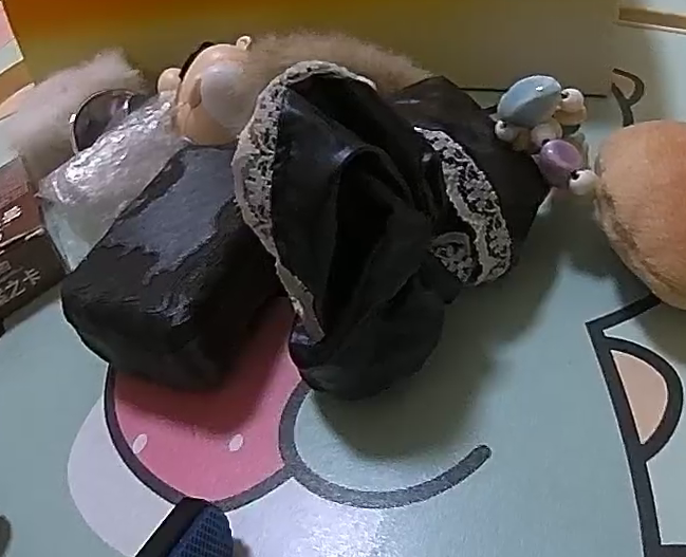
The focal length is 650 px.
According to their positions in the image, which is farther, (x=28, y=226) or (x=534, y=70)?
(x=534, y=70)

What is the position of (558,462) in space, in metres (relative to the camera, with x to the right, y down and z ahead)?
(0.040, 0.035, 0.115)

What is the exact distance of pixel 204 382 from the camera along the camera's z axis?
132mm

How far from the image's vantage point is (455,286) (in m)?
0.13

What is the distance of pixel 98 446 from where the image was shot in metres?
0.14

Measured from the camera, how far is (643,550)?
9.9 centimetres

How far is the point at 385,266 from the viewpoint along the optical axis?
0.11m

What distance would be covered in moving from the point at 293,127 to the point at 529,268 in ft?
0.24

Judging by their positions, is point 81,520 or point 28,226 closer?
point 81,520

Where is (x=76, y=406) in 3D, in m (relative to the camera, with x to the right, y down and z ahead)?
(-0.066, 0.029, 0.147)

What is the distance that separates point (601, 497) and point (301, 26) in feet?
0.57

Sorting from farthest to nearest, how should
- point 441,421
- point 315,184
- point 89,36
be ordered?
point 89,36 → point 441,421 → point 315,184

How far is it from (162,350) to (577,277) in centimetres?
9.6

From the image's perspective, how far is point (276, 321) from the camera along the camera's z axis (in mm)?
152

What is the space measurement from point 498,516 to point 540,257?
6.9 centimetres

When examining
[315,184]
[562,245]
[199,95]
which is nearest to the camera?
[315,184]

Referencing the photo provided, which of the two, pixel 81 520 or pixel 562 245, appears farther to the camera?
pixel 562 245

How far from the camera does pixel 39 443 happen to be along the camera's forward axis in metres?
0.14

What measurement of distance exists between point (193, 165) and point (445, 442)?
89 millimetres

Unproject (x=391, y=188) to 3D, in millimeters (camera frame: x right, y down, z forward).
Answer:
(8, -15, 110)

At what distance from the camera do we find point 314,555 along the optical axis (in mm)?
111

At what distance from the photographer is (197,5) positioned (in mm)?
213
